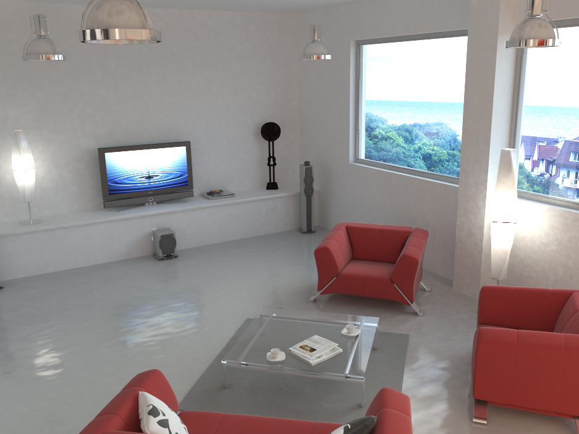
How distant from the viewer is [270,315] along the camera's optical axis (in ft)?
17.3

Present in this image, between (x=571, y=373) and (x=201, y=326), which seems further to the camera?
(x=201, y=326)

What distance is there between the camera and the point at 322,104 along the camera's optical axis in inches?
347

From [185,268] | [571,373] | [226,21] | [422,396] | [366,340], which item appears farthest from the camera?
[226,21]

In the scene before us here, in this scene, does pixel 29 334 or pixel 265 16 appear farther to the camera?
pixel 265 16

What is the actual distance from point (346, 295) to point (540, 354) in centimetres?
283

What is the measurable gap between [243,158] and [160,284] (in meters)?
3.01

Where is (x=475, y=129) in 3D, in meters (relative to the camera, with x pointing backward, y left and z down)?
(-5.95, -2.02, -0.95)

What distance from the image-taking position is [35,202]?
303 inches

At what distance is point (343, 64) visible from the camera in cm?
818

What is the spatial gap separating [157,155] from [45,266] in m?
2.20

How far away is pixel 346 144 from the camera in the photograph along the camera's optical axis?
8.41 m

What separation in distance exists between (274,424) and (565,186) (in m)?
3.85

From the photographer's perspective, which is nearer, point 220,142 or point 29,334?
point 29,334

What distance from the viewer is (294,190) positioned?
30.1ft

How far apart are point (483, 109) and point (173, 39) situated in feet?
15.4

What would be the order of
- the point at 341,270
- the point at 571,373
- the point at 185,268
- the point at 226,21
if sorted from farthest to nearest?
the point at 226,21 → the point at 185,268 → the point at 341,270 → the point at 571,373

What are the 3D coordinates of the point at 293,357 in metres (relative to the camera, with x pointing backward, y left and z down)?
(-4.50, -0.04, 1.15)

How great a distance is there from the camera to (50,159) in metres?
7.67

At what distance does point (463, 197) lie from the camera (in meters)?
6.24

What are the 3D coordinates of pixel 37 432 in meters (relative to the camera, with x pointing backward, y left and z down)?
(-4.07, 1.87, 1.60)

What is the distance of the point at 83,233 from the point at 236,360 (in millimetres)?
3997

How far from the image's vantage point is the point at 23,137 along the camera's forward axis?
7.14 m
